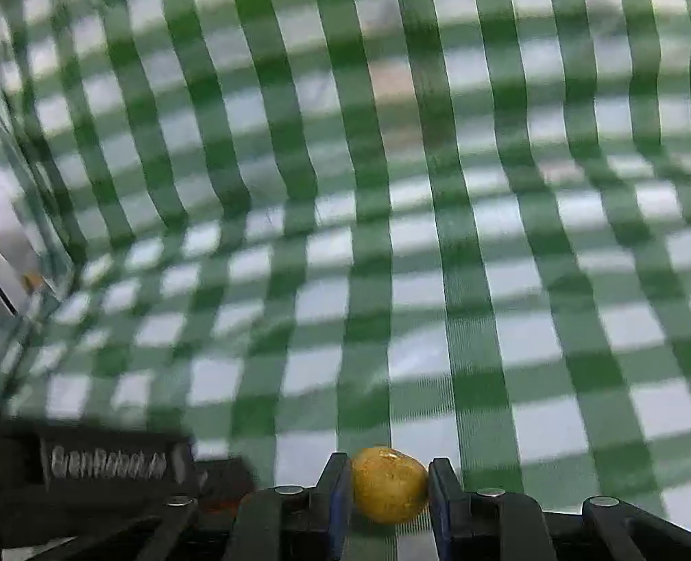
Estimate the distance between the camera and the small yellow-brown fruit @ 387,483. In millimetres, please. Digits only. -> 117
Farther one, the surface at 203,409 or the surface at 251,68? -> surface at 251,68
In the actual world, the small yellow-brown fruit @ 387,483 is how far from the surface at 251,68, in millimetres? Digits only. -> 368
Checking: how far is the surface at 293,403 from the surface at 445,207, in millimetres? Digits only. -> 190
